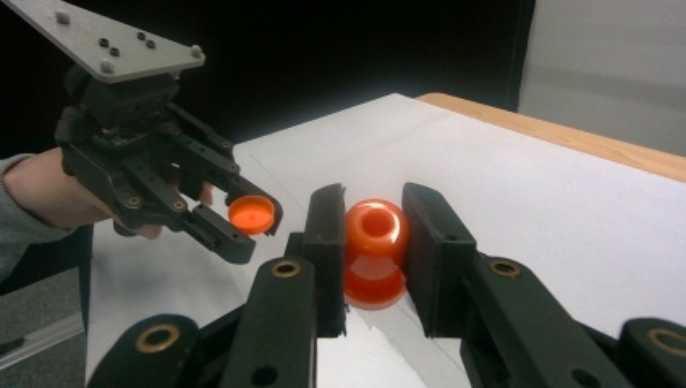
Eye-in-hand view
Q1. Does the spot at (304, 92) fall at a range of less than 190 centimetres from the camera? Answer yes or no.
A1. yes

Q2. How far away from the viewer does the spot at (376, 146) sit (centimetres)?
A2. The depth is 46.8 centimetres.

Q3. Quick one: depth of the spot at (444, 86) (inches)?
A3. Maybe 46.7 inches.

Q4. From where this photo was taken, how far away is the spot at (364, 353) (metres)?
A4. About 0.221 metres.

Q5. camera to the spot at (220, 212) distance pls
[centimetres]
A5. Close to 38.0 centimetres.

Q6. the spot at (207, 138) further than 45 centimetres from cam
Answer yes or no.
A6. no

